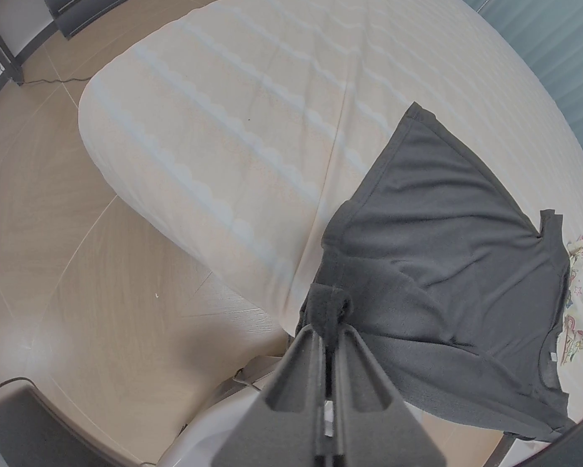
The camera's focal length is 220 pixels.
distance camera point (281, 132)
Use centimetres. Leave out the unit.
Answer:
23.0
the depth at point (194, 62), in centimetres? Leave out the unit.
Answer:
22.8
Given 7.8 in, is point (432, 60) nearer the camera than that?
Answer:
No.
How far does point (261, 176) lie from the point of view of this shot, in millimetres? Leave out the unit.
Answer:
220
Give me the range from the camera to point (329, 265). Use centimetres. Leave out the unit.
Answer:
20.7
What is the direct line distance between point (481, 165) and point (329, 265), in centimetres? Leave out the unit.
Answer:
31.2
